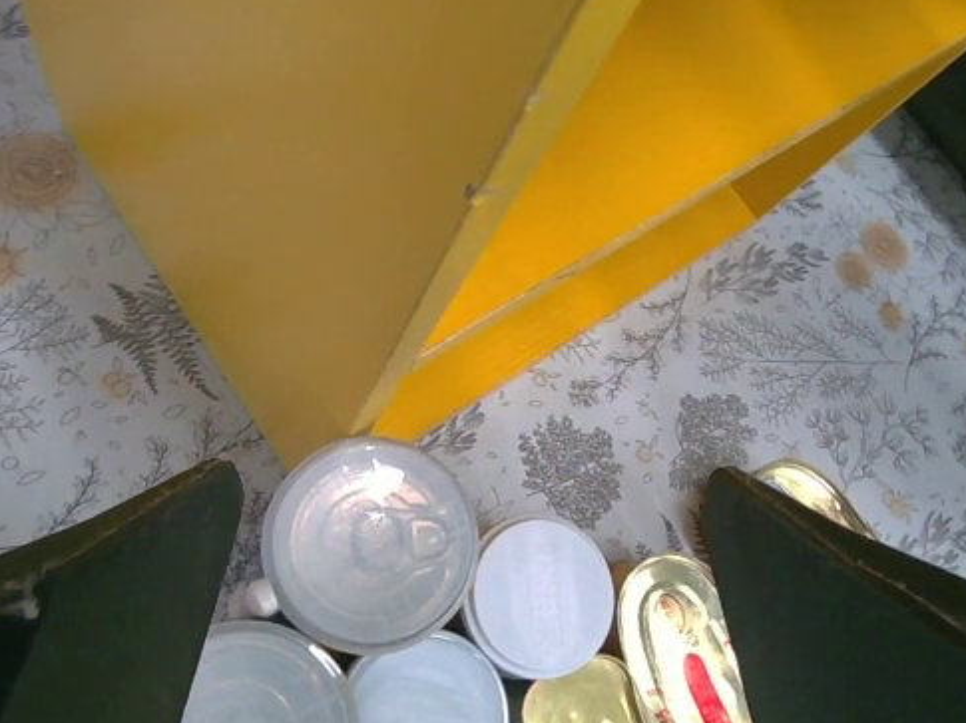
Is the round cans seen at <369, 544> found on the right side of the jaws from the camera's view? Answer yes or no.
no
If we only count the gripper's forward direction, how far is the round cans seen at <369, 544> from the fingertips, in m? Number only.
0.03
